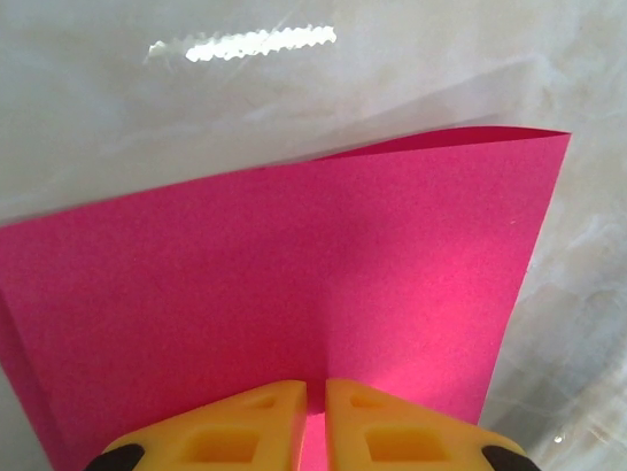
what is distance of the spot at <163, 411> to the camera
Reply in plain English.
The camera is 0.077 meters from the spot at <163, 411>.
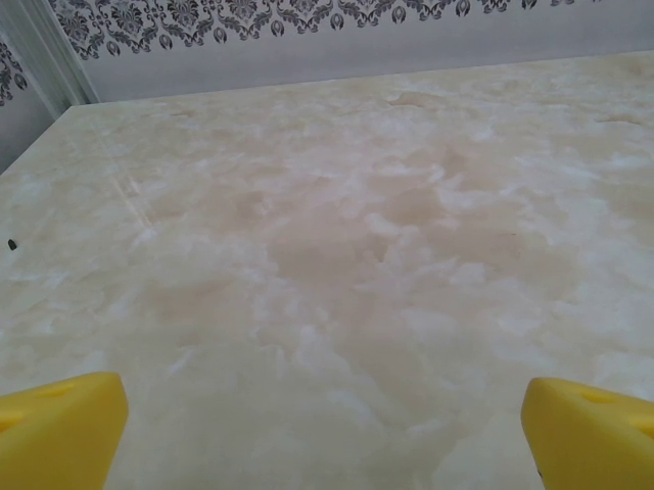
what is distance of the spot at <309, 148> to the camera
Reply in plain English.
The camera is 0.326 meters from the spot at <309, 148>.
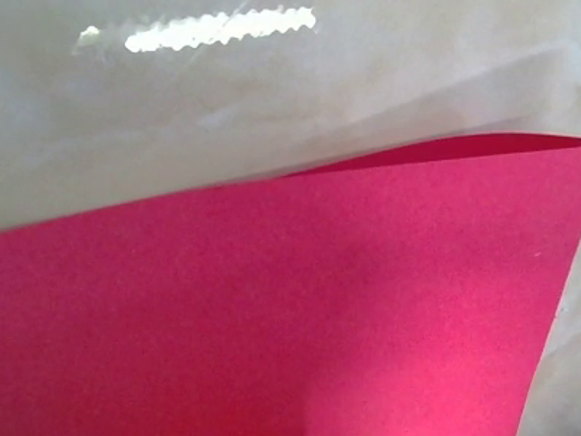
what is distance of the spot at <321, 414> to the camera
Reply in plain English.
The camera is 0.088 meters from the spot at <321, 414>.
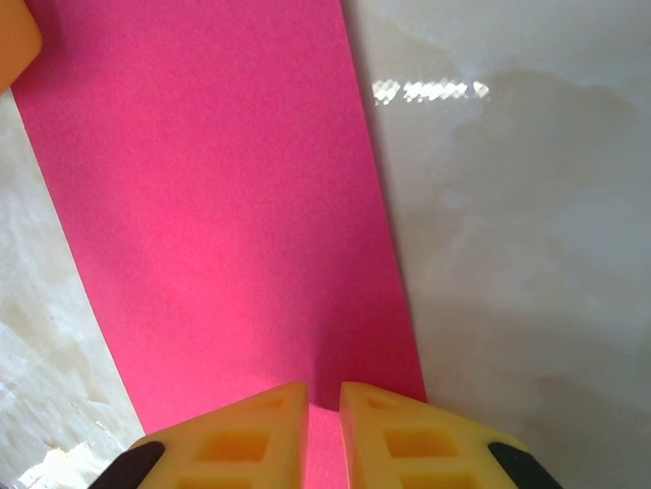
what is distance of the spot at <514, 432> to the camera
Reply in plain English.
The camera is 0.073 meters from the spot at <514, 432>.
